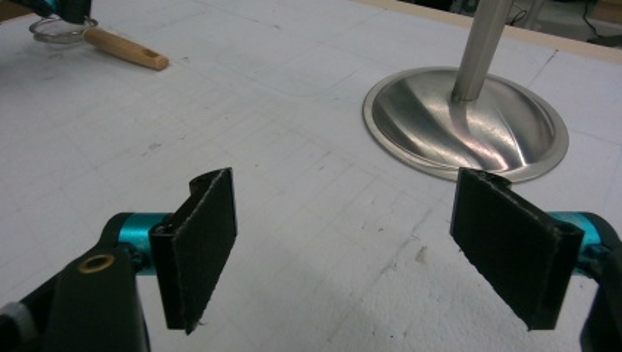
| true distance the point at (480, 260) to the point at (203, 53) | 342 millimeters |
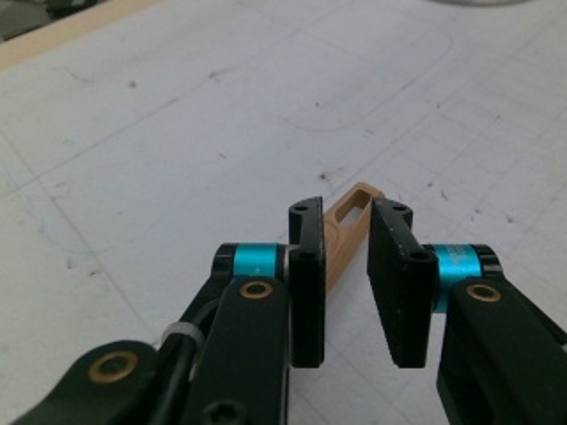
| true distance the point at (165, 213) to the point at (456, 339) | 154 millimeters |
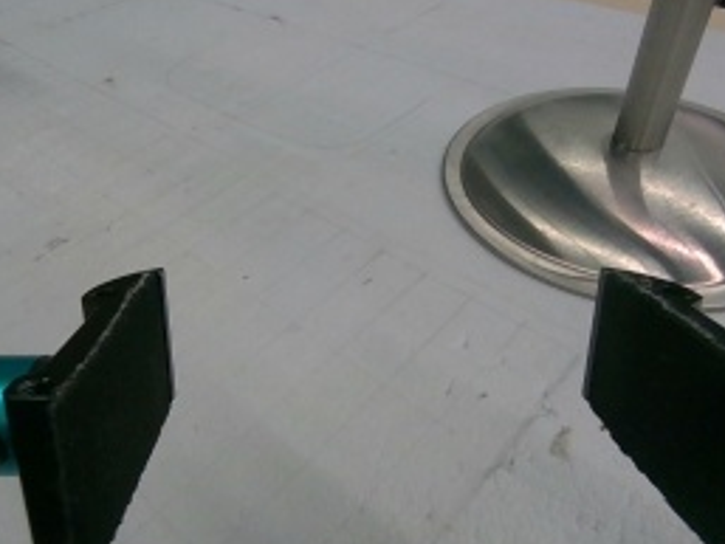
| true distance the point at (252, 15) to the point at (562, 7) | 198 millimeters |
